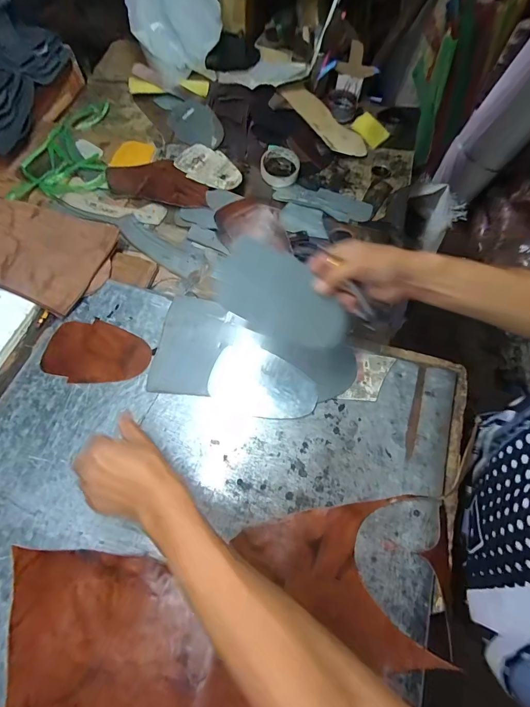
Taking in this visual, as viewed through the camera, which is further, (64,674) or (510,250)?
(510,250)

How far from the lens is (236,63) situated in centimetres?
86.9

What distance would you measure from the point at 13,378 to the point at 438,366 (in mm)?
649

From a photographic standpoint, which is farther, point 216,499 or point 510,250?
point 510,250

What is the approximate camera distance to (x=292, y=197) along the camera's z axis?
0.725 meters

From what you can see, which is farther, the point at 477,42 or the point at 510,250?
the point at 510,250

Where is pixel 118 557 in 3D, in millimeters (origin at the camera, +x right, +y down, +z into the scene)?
(-177, 247, 424)

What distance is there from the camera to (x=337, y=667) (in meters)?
0.236

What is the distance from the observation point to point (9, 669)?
1.270ft

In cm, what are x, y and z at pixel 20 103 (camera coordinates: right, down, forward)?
(-52.2, -53.4, 71.5)

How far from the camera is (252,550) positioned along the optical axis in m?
0.427

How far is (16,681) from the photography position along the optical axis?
383 millimetres

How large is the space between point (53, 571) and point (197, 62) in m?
1.066

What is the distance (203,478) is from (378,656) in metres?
0.276

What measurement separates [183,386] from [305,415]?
0.614 feet

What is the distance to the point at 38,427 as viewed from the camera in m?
0.493

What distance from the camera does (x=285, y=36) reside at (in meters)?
0.865

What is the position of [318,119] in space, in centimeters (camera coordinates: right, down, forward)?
(12.7, -55.0, 77.5)

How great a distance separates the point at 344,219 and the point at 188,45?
0.589m

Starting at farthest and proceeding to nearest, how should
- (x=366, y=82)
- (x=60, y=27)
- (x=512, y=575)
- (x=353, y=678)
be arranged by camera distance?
(x=60, y=27) → (x=366, y=82) → (x=512, y=575) → (x=353, y=678)

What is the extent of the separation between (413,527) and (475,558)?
0.069m

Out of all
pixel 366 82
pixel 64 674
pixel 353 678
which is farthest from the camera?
pixel 366 82

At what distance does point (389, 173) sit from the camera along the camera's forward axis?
758 mm
